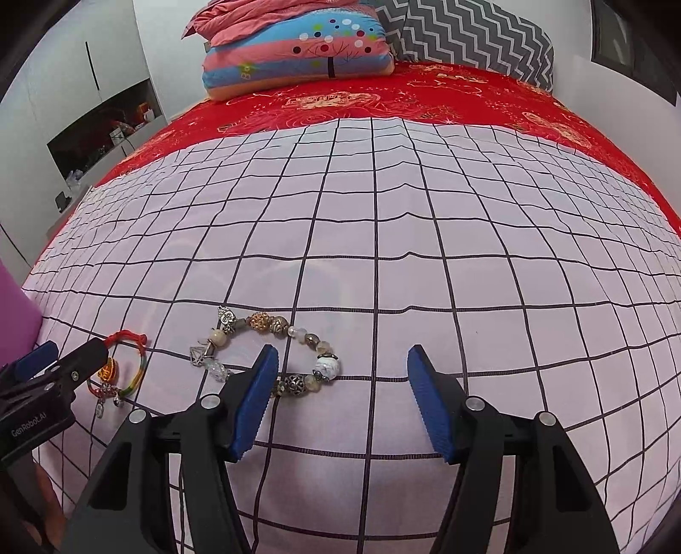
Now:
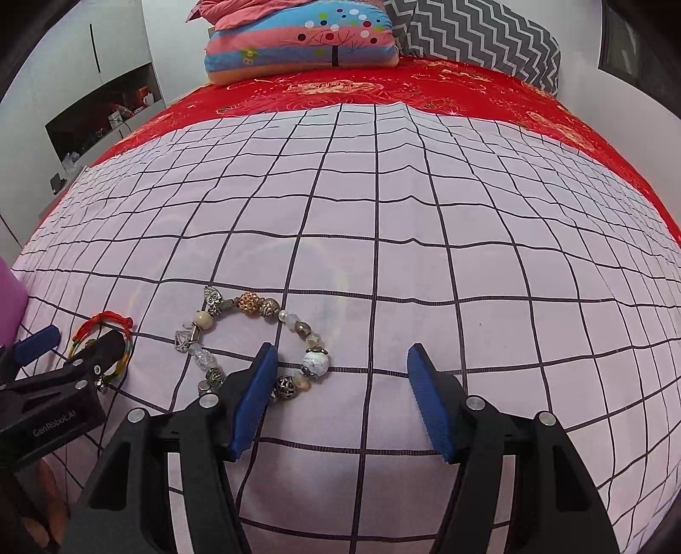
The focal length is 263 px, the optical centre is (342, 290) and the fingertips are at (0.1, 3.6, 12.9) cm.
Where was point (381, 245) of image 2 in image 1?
[380, 263]
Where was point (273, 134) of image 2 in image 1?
[274, 153]
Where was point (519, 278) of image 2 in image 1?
[512, 289]
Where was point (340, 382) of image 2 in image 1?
[346, 389]
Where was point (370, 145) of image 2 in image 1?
[368, 163]
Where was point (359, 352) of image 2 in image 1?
[364, 360]
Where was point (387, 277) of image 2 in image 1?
[386, 291]
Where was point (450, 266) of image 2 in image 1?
[447, 277]
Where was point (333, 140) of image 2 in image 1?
[332, 158]
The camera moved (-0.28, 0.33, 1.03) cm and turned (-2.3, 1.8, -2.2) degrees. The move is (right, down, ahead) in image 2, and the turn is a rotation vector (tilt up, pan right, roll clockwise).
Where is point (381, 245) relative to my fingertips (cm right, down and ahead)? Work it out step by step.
Same point in image 1: (380, 263)
Lens distortion: small
With the camera's turn undone = (380, 263) rotated by (2.3, -1.8, 2.2) degrees = (373, 254)
Shift in y = 254 - 245 = 9 px, too small to triangulate
Depth by eye: about 14.8 cm
Right of the camera = (x - centre x) * depth / focal length = (381 - 342) * 14.8 / 263 = 2.2 cm
Down from the camera = (y - centre y) * depth / focal length = (245 - 290) * 14.8 / 263 = -2.5 cm
Offset = (right, down, depth) - fingertips = (2.2, -2.5, 14.8) - (0.1, 3.6, 12.9) = (2.1, -6.1, 1.9) cm
Between the fingers? no
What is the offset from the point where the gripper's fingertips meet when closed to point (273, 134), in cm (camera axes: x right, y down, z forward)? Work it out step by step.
Same point in image 1: (274, 153)
Lens distortion: too large to triangulate
Depth by eye: about 25.5 cm
Right of the camera: about -7.9 cm
Down from the camera: about -18.0 cm
Offset = (right, down, depth) - fingertips = (-7.9, -18.0, 25.5) - (0.1, 3.6, 12.9) = (-8.0, -21.6, 12.6) cm
Between the fingers? no
